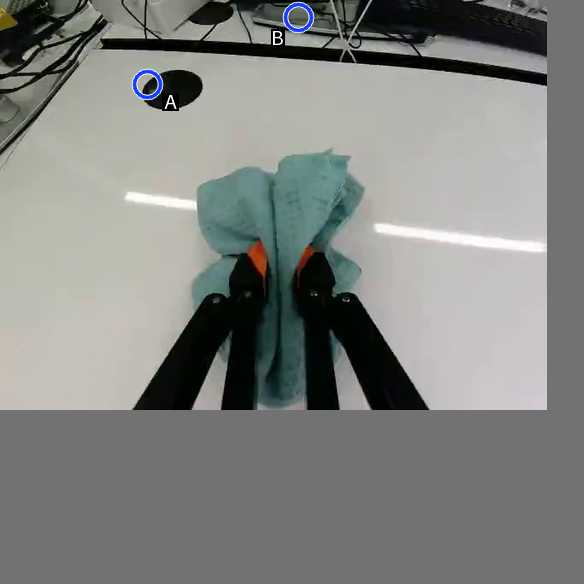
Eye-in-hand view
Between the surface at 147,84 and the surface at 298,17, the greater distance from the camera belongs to the surface at 298,17.
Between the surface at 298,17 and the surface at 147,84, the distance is twenty-nine centimetres.
